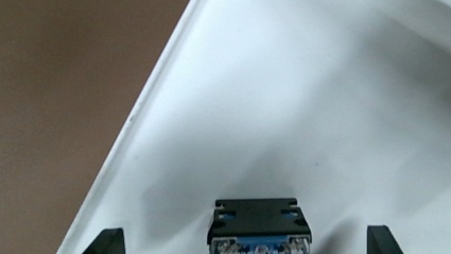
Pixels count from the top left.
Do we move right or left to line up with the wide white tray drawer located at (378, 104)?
From what I can see, right.
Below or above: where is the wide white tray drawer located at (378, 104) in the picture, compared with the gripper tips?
In the picture, the wide white tray drawer located at (378, 104) is above the gripper tips.
